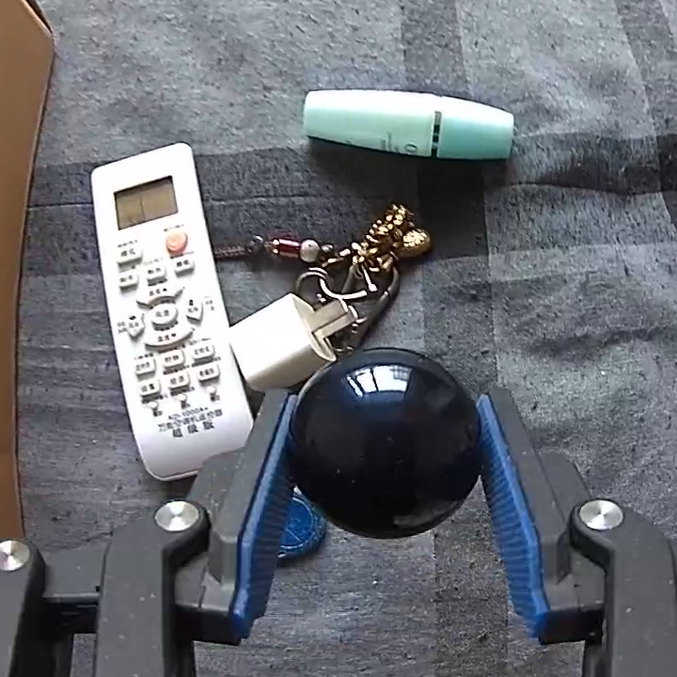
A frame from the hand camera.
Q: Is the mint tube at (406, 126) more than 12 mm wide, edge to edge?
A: Yep
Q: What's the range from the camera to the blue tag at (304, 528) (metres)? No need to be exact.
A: Close to 0.20 m.
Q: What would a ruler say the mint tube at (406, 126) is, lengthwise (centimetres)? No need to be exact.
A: 9 cm or so.
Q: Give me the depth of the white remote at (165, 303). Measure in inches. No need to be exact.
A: It's 8 in away.
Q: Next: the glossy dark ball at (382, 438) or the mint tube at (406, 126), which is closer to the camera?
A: That's the glossy dark ball.
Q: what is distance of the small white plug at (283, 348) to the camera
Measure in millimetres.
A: The camera is 202 mm from the small white plug at (283, 348).
